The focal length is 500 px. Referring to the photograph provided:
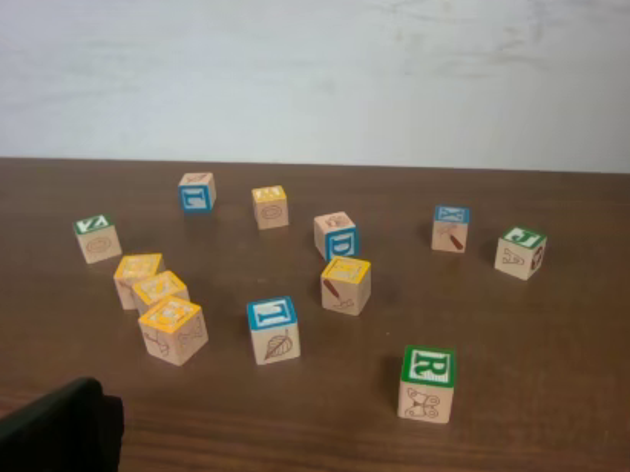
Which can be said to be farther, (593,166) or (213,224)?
(593,166)

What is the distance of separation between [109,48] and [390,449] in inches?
21.54

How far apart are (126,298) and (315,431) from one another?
190mm

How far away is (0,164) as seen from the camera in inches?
26.63

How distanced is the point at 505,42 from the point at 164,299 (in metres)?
0.435

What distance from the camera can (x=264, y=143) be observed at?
2.063ft

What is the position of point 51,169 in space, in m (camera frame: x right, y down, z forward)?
(-0.334, -0.085, 0.653)

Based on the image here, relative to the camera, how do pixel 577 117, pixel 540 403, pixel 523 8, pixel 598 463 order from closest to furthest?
pixel 598 463, pixel 540 403, pixel 523 8, pixel 577 117

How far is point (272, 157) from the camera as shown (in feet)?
2.086

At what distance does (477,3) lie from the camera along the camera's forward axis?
0.508 metres

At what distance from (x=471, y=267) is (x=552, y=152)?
0.248 m

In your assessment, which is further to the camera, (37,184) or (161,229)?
(37,184)

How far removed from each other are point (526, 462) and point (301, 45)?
46.9 centimetres

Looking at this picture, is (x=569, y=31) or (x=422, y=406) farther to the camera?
(x=569, y=31)

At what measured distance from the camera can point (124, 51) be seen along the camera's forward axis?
0.596 m

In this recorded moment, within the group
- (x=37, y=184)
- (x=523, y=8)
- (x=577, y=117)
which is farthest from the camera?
(x=37, y=184)

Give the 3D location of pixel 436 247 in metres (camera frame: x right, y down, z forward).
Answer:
(0.111, 0.010, 0.446)

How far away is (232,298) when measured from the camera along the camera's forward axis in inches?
15.87

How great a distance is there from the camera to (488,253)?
0.438 m

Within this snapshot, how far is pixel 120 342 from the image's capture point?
367mm

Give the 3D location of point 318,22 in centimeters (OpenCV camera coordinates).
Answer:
(0.4, -23.6, 54.5)

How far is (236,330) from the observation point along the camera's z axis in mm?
370

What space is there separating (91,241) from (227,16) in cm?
28.9
